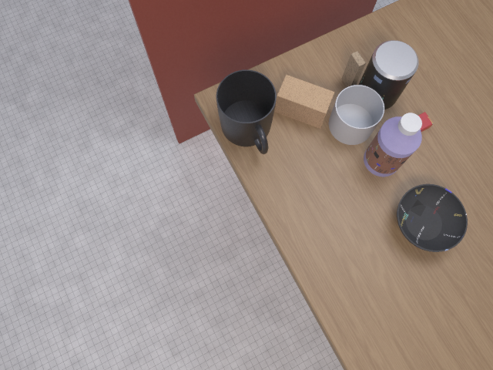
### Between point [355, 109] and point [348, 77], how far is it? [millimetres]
57

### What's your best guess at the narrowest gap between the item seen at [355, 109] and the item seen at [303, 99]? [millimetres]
7

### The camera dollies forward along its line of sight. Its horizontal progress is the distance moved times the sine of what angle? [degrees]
18

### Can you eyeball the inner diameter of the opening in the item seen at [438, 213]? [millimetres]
106

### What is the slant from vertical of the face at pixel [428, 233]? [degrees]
90

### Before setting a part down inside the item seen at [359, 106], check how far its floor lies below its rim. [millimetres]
61

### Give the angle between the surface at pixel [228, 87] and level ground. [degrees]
89

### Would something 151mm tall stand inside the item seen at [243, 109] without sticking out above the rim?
No.

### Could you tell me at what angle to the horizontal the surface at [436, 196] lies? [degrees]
53

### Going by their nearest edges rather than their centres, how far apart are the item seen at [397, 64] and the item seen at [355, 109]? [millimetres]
6

